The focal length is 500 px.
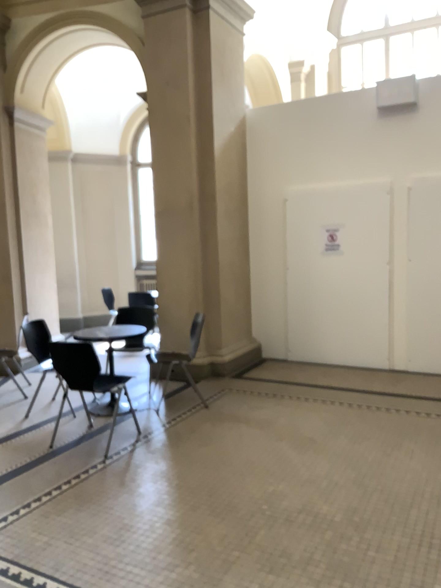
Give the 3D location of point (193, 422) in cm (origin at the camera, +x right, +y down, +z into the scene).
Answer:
(-24, 108, 411)

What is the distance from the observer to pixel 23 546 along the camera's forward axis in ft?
8.02

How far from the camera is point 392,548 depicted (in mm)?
2354

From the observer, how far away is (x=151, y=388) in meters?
4.52

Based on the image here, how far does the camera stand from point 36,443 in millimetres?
3807

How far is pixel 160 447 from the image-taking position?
363 cm

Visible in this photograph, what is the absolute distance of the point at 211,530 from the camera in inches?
101

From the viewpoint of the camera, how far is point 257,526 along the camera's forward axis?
2.58m

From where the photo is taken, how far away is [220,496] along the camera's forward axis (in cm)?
290

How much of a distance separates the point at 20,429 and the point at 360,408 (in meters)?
2.88

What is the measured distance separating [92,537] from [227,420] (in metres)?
1.78

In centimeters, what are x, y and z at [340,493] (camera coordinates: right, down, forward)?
(69, 117, 288)

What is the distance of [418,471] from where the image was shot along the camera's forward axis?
3150 millimetres

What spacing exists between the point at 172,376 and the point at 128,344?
2.41 ft

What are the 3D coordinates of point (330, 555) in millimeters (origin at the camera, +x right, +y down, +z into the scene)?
(510, 1229, 2316)
